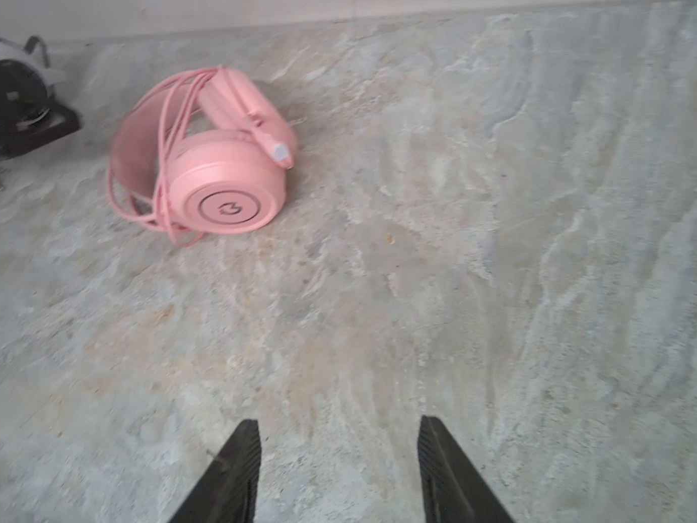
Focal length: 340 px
(1) What's the move from fingertips to the pink headphones, per gripper axis in mm? Answer in a sentence.
Solution: Your fingertips get to the pink headphones if you move the hand 101 millimeters to the left, 7 millimeters up and 207 millimeters forward.
